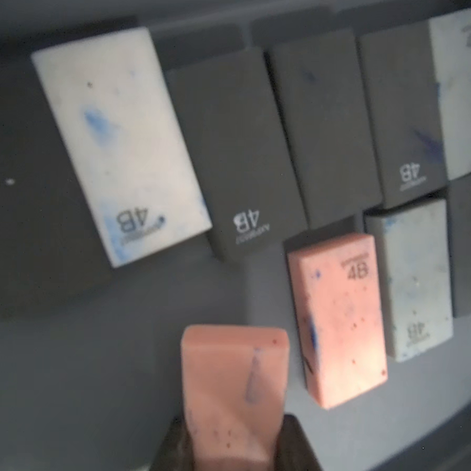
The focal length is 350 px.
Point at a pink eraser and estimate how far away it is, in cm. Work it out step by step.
Location: (234, 359)
Edges: (184, 413), (282, 419)
Size in pixels = sqrt((282 - 184)^2 + (419 - 413)^2) = 98 px
Physical size ≈ 2.3 cm
Depth = focal length * physical size / size in pixels = 350 * 2.3 / 98 = 8.2 cm
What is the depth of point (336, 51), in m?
0.088
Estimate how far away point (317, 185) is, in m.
0.092
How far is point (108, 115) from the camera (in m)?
0.072
